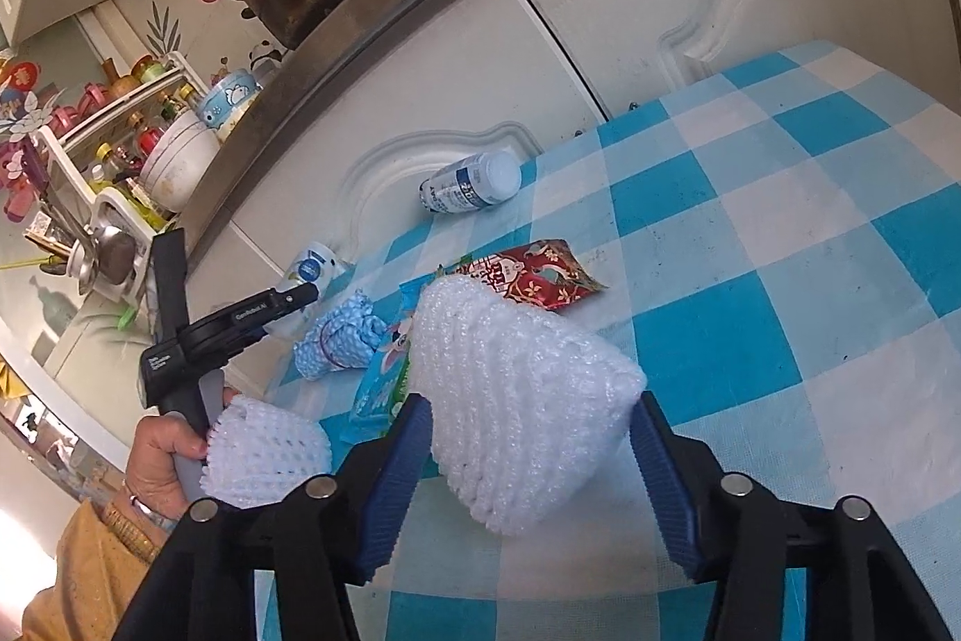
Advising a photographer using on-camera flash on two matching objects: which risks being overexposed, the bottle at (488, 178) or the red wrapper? the red wrapper
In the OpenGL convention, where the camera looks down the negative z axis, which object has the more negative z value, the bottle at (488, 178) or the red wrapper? the bottle
